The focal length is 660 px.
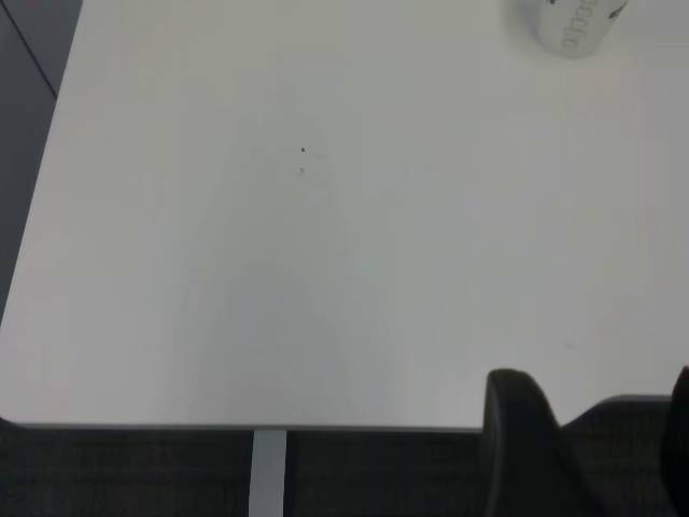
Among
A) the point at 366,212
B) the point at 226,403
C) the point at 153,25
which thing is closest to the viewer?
the point at 226,403

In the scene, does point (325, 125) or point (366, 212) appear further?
point (325, 125)

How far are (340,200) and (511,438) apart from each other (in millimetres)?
450

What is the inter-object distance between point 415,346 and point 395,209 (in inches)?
4.62

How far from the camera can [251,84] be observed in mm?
590

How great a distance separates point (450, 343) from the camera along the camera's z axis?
48.8cm

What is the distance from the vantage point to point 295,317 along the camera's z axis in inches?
19.50

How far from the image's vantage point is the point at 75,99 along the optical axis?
0.581 m

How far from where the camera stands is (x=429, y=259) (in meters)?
0.517

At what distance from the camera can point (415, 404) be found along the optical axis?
1.535ft

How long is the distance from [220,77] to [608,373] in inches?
16.02

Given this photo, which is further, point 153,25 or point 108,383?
point 153,25

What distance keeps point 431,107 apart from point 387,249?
14.6 centimetres

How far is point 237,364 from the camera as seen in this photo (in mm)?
480

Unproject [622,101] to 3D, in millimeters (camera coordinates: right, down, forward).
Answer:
(238, -145, 584)

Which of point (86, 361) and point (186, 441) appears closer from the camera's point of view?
point (86, 361)

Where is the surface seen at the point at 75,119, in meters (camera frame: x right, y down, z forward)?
(-0.237, -0.127, 0.571)

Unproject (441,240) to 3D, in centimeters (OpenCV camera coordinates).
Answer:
(7.2, -2.0, 52.4)

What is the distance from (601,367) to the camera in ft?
1.574

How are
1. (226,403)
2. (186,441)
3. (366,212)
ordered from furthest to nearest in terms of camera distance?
1. (186,441)
2. (366,212)
3. (226,403)

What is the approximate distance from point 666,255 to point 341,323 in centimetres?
26.0

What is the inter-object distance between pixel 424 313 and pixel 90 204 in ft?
0.924

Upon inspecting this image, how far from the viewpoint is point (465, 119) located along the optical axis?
1.887 feet
